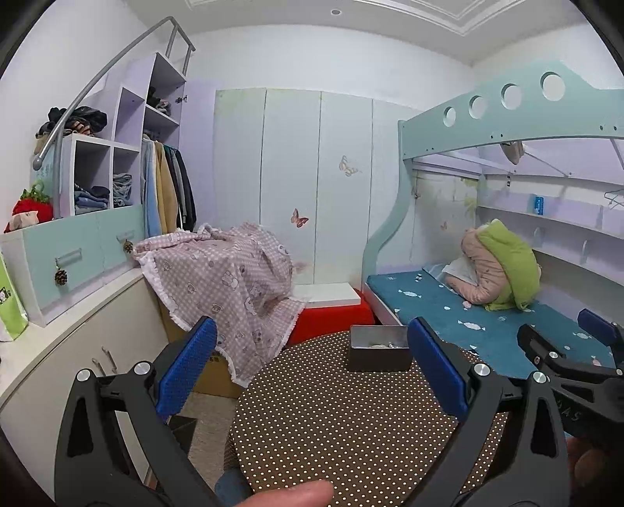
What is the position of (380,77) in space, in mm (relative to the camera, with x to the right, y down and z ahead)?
(542, -1392, 1492)

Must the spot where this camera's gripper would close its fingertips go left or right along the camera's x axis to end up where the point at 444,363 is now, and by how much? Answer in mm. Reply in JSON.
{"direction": "right", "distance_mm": 51}

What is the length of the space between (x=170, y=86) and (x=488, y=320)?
2.610m

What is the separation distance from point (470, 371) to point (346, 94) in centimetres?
189.7

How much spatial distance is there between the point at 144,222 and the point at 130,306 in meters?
0.459

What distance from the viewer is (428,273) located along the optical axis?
181.8 centimetres

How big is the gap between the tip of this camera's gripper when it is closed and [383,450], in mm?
332

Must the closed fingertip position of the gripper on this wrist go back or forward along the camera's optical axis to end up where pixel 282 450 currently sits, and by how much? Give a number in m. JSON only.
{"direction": "forward", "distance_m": 0.145}

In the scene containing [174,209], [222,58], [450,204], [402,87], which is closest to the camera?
[174,209]

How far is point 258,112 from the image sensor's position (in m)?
1.463

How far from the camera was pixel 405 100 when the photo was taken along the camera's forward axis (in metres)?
1.560

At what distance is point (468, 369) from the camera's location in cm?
6.7

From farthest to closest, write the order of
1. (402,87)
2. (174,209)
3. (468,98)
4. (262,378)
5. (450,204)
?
(450,204) → (402,87) → (174,209) → (468,98) → (262,378)

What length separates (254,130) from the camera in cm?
149.2

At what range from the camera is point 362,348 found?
1.496 feet

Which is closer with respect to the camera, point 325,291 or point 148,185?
point 148,185

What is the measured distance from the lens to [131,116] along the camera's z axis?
32.90 inches

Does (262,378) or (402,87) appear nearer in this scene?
(262,378)

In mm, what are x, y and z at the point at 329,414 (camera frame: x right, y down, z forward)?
(30, 294, 356)

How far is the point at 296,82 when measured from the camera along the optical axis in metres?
1.440

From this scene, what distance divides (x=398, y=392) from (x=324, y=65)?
1993mm

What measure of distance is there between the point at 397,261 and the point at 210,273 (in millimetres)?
1454

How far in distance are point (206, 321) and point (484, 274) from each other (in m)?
1.604

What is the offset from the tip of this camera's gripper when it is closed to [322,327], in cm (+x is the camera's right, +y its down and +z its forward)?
(6.5, 46.6, 138.0)

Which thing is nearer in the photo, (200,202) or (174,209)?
(174,209)

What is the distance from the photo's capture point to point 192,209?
1411 mm

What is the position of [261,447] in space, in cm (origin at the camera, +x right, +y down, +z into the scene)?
(-8.1, 31.1, 27.8)
